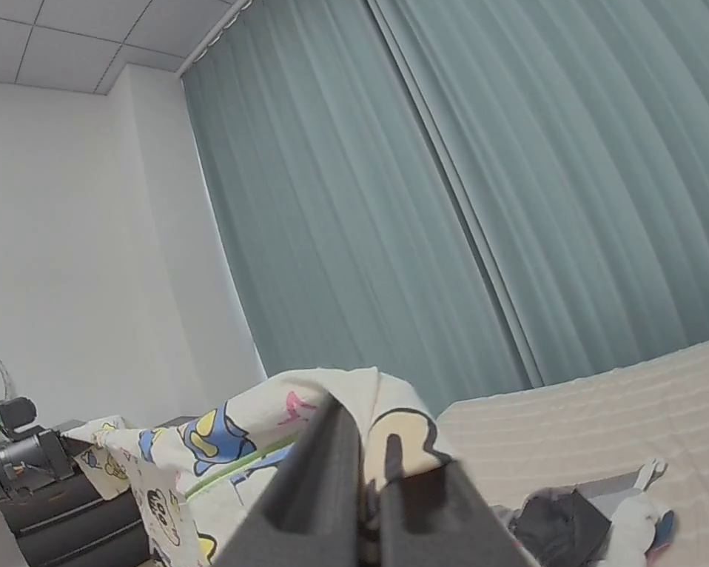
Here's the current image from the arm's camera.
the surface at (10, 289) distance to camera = 173.5cm
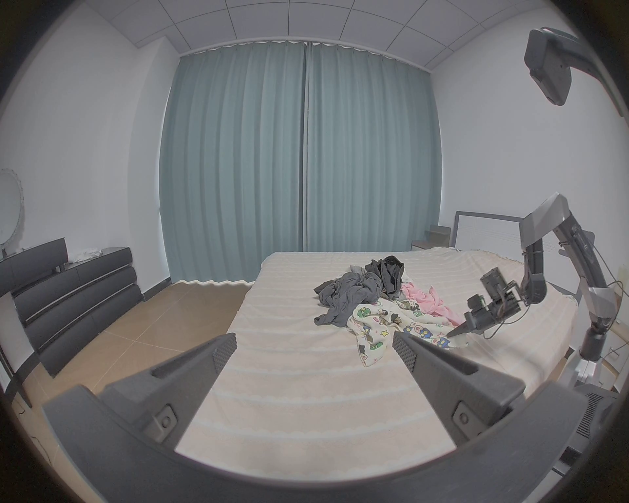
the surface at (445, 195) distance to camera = 172.4cm
